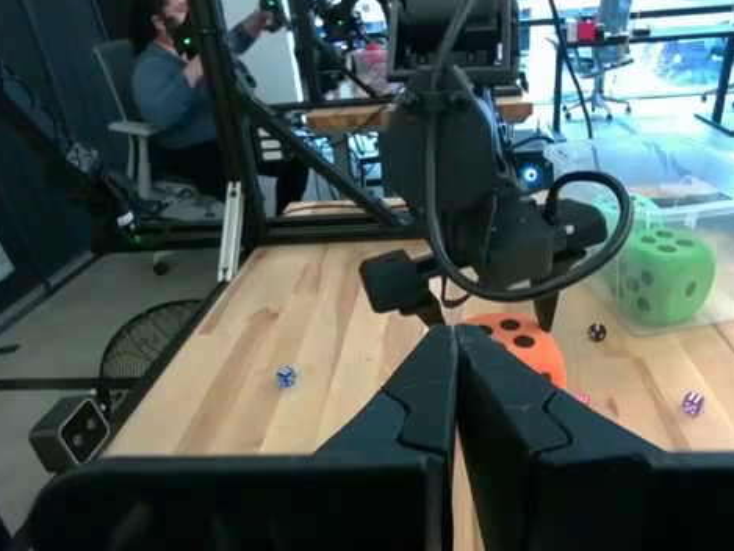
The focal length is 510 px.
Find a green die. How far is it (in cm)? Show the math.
Pixel: (664, 259)
Edge pixels: (619, 272), (712, 281)
Span in the image = √((712 − 619)² + (281 − 272)²) = 93 px
Real span ≈ 8.8 cm
Distance = focal length × real span ÷ span in the image = 510 × 8.8 ÷ 93 = 48.3 cm
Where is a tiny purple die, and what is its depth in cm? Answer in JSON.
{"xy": [692, 404], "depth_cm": 42.8}
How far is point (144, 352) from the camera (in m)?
1.24
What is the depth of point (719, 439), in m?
0.41
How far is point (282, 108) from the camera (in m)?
1.82
